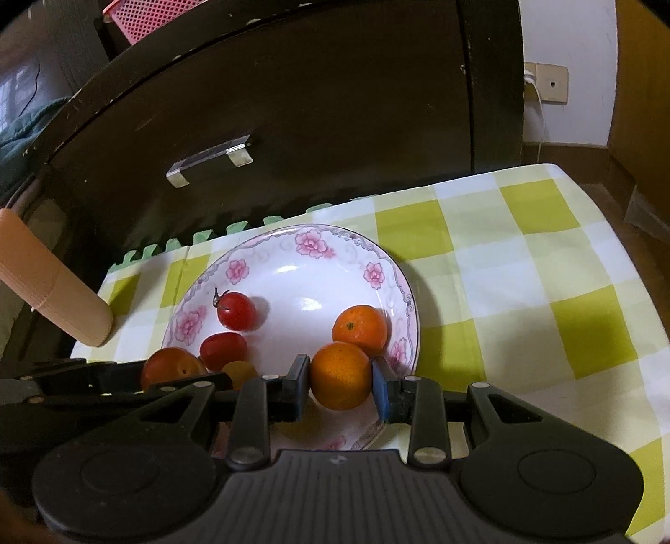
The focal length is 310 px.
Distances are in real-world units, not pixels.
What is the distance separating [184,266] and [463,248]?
0.880ft

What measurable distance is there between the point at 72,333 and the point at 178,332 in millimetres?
169

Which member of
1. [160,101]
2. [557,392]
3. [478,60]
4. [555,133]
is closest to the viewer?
[557,392]

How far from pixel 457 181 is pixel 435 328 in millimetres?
139

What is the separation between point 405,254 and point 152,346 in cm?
24.1

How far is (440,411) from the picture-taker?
0.075m

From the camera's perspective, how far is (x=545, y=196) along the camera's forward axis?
0.695 feet

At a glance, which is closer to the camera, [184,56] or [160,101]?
[184,56]

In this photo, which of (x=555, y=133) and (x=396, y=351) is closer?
(x=396, y=351)

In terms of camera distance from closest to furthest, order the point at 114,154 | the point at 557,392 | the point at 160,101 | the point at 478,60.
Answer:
the point at 557,392, the point at 478,60, the point at 160,101, the point at 114,154

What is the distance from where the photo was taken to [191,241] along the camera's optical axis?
0.339 meters

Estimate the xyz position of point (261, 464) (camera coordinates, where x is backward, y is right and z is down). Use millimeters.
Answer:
(-55, -15, 35)

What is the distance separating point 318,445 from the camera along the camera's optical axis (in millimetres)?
156

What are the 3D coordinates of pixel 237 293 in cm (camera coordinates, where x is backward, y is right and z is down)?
(-21.9, -7.3, 0.2)

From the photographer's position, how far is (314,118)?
0.221 m

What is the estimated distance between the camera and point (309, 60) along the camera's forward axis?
0.181 meters

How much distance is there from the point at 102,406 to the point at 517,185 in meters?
0.311

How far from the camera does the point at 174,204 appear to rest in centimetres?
29.6

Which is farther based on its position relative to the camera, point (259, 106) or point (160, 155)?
point (160, 155)

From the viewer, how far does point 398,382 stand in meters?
0.103

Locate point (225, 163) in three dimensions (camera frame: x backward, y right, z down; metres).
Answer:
(-0.239, -0.096, -0.108)

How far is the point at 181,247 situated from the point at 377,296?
0.787ft

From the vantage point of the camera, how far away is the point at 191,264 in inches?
11.79
